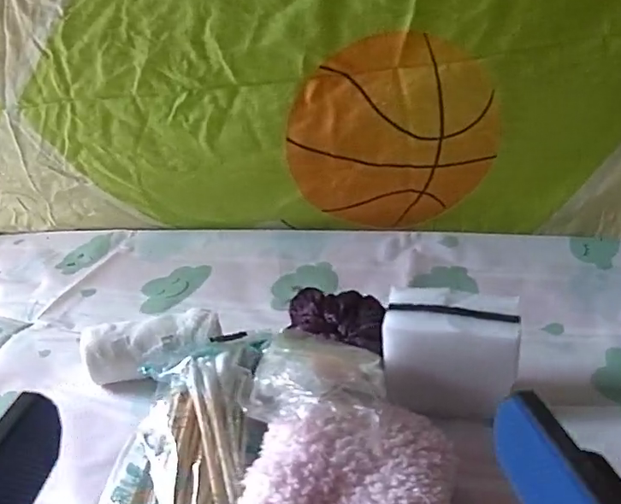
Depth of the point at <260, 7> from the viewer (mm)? It's about 309 millimetres away.
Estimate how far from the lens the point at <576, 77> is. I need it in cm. The point at <576, 77> sits about 30 centimetres away.
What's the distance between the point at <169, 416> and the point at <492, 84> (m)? It comes to 0.27 metres.
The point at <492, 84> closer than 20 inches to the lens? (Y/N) Y
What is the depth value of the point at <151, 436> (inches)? I'd estimate 8 inches.
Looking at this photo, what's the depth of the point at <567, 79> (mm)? 298 millimetres.
